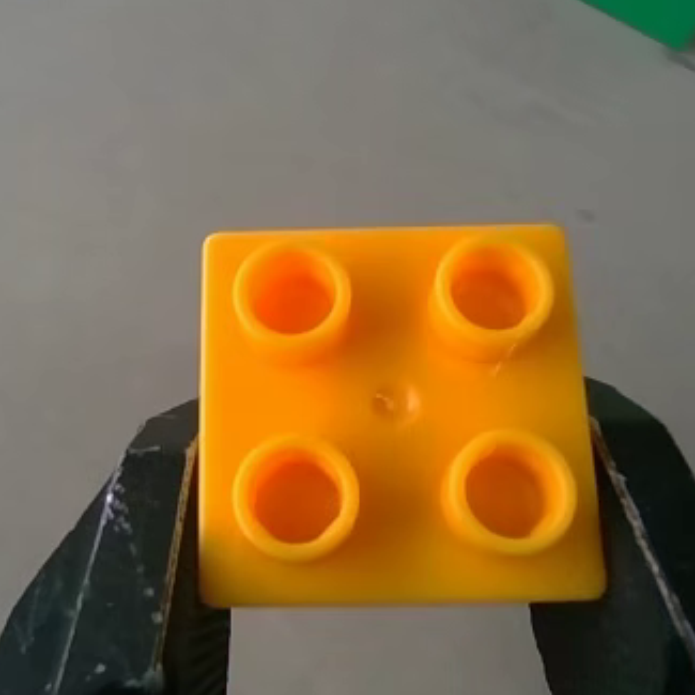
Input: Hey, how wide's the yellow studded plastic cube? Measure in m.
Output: Roughly 0.034 metres
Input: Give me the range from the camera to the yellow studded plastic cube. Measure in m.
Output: Roughly 0.074 metres
